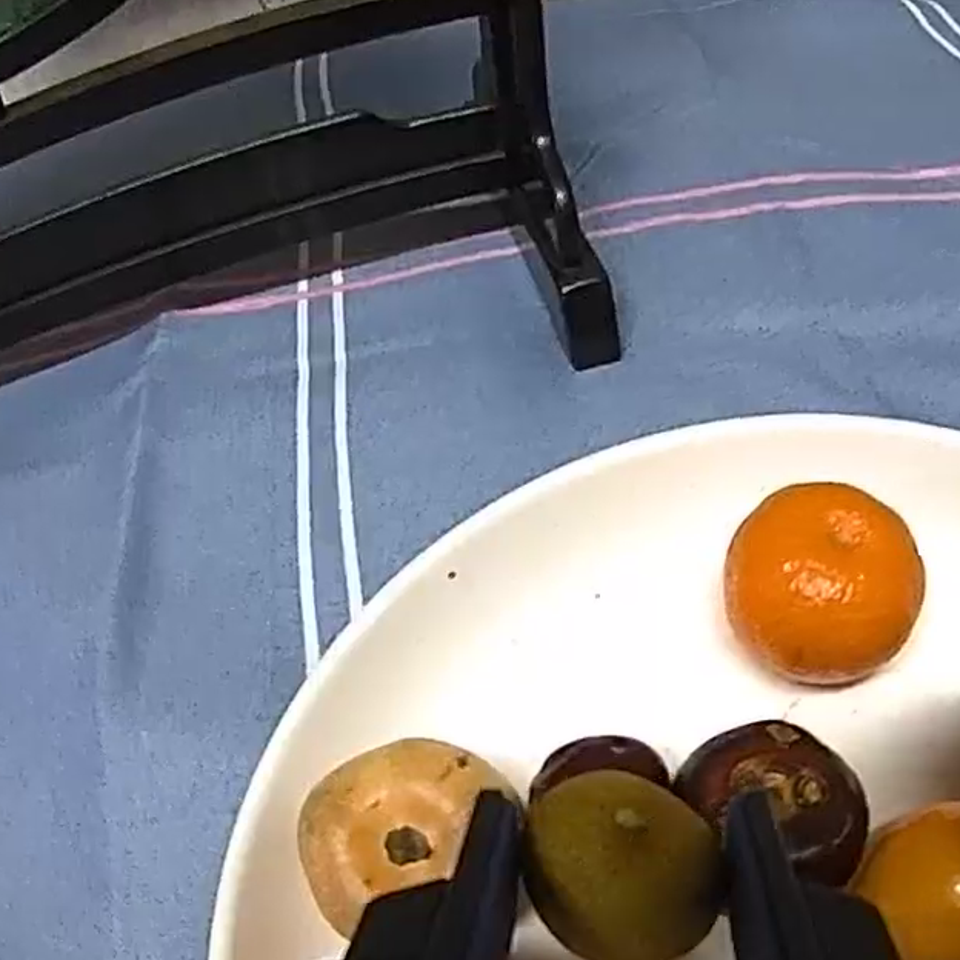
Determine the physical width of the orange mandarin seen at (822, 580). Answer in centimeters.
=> 4.5 cm
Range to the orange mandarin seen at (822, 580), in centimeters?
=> 19.5 cm
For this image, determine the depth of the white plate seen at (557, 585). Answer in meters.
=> 0.221 m
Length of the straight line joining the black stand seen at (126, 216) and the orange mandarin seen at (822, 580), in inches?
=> 10.0 in
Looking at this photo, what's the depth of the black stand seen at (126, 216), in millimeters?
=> 273 mm
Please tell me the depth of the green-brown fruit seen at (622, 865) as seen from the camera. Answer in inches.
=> 4.4 in
